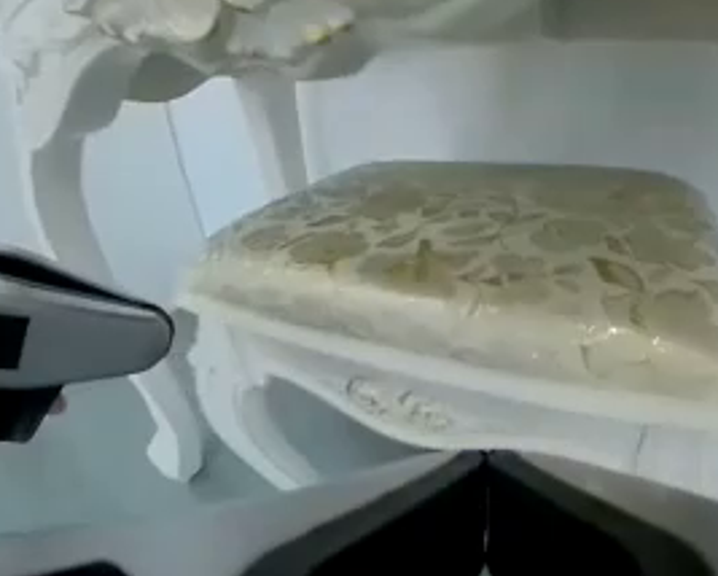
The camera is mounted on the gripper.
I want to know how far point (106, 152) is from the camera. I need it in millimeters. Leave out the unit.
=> 957
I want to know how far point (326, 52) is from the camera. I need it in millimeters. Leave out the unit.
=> 113
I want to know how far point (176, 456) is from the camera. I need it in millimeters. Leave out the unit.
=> 645
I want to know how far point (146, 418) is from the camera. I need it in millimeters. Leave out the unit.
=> 815
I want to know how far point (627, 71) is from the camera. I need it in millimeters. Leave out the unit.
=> 358
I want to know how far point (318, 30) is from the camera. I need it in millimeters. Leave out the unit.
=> 105
